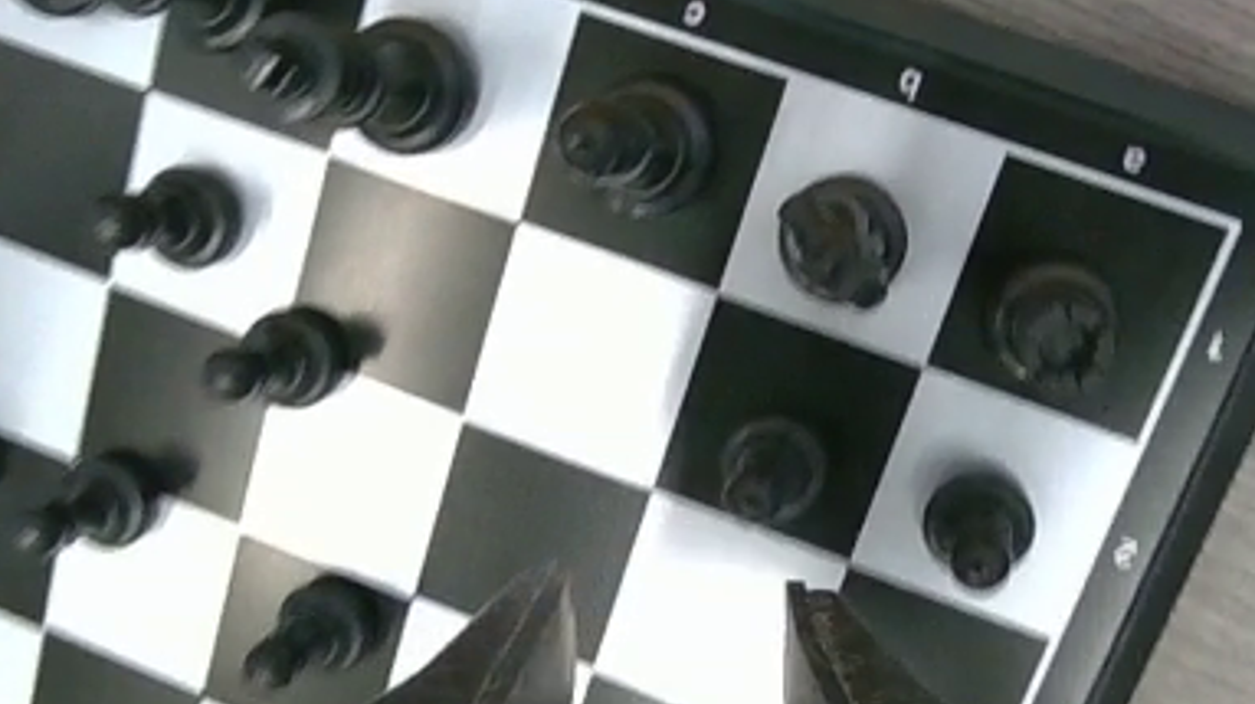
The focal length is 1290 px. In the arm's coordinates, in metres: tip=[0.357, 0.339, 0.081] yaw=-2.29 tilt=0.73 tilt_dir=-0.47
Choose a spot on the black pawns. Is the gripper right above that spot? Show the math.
Black pawns: at (774, 463)
Spot straight below the gripper: (741, 528)
Offset right in the picture: about 0.006 m
Offset up in the picture: about 0.010 m
Picture right, in the arm's axes = (cos(yaw), sin(yaw)) = (cos(-2.29), sin(-2.29)) = (-0.659, -0.752)
Picture up, in the arm's axes = (-sin(yaw), cos(yaw)) = (0.752, -0.659)
Move = offset right * picture right + offset up * picture up = 0.006 * (-0.659, -0.752) + 0.010 * (0.752, -0.659) = (0.004, -0.011) m
New position = tip + move = (0.357, 0.339) + (0.004, -0.011) = (0.361, 0.328) m
Length of the move = sqrt(0.004^2 + (-0.011)^2) = 0.012 m
Lined up (within 0.02 m)? 0.012 < 0.02, so yes
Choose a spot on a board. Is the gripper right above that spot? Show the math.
Board: at (598, 358)
Spot straight below the gripper: (741, 528)
Offset right in the picture: about -0.021 m
Offset up in the picture: about 0.025 m
Picture right, in the arm's axes = (cos(yaw), sin(yaw)) = (cos(-2.29), sin(-2.29)) = (-0.659, -0.752)
Picture up, in the arm's axes = (-sin(yaw), cos(yaw)) = (0.752, -0.659)
Move = offset right * picture right + offset up * picture up = -0.021 * (-0.659, -0.752) + 0.025 * (0.752, -0.659) = (0.033, -0.001) m
New position = tip + move = (0.357, 0.339) + (0.033, -0.001) = (0.390, 0.338) m
Length of the move = sqrt(0.033^2 + (-0.001)^2) = 0.033 m
Lined up (within 0.02 m)? 0.033 >= 0.02, so no
